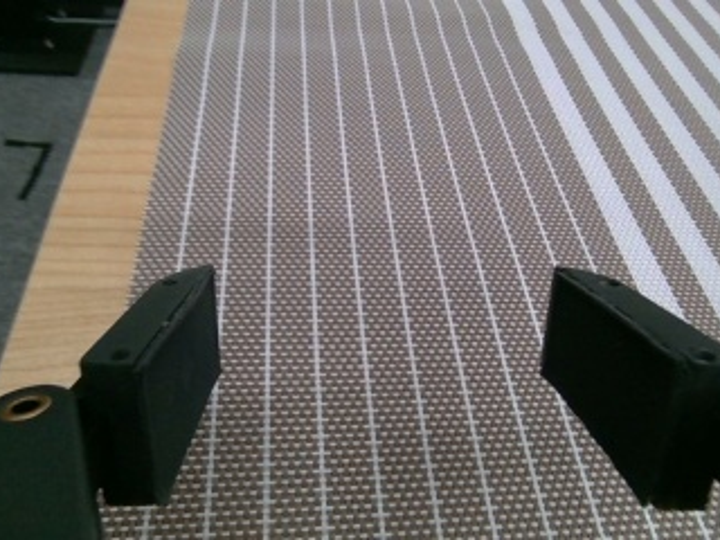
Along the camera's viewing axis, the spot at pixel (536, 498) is 0.12 metres out.
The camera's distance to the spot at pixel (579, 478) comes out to 0.12 metres.
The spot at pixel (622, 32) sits 0.25 metres from the camera.
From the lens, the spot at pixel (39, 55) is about 1.10 metres away.
